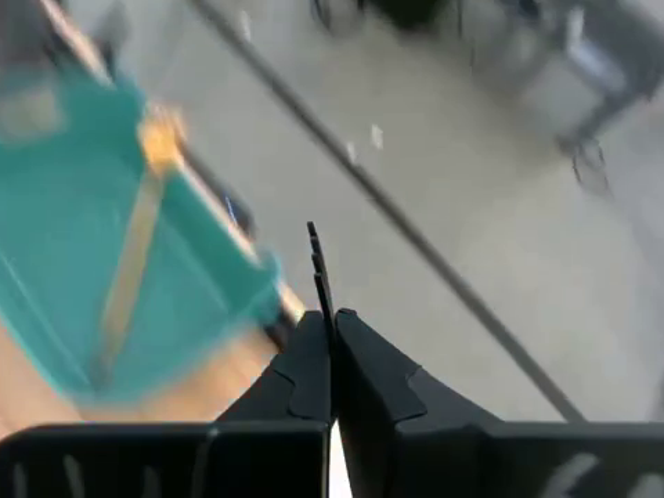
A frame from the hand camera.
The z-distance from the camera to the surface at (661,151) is 289 cm.
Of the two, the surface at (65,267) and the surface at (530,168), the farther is the surface at (530,168).
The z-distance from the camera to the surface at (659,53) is 197 cm.
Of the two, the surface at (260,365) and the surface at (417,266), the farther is the surface at (417,266).
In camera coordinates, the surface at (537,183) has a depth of 215 cm.
